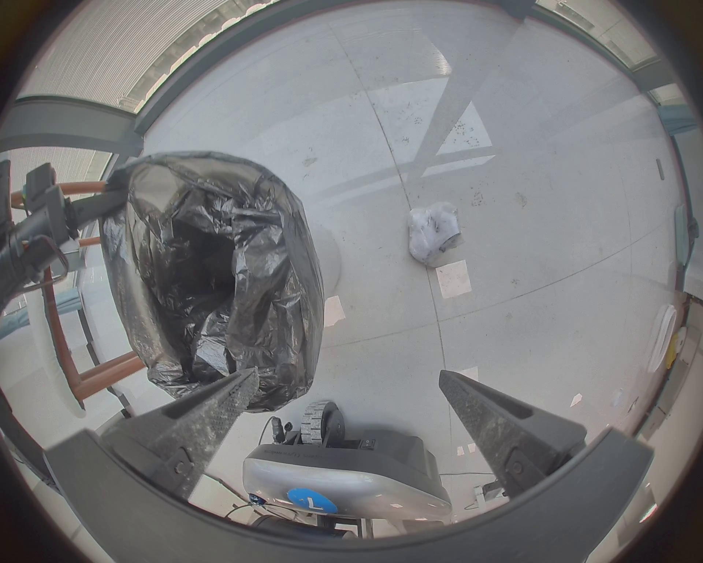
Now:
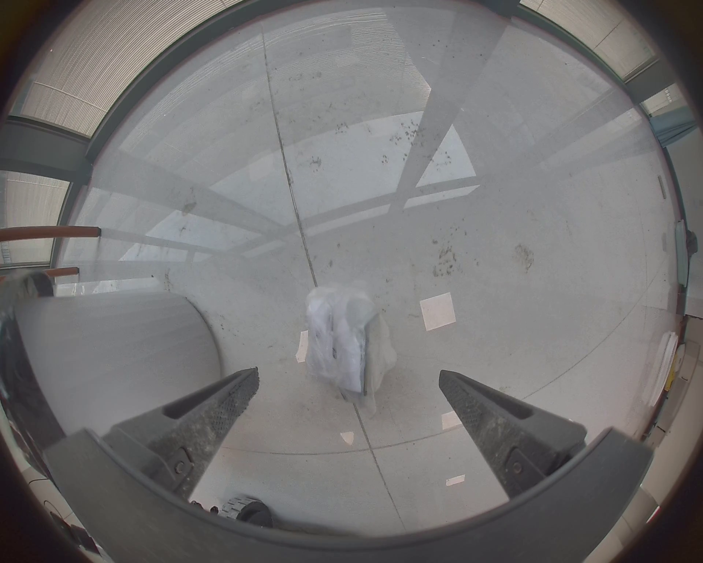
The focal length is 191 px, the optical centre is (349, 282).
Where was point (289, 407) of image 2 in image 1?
[385, 288]
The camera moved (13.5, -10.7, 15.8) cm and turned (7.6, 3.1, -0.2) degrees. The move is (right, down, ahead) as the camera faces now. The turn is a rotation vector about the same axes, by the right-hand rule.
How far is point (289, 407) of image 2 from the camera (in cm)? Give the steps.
Match in image 1: (385, 288)
Lens distortion: too large to triangulate
Estimated depth ≈ 22.6 cm
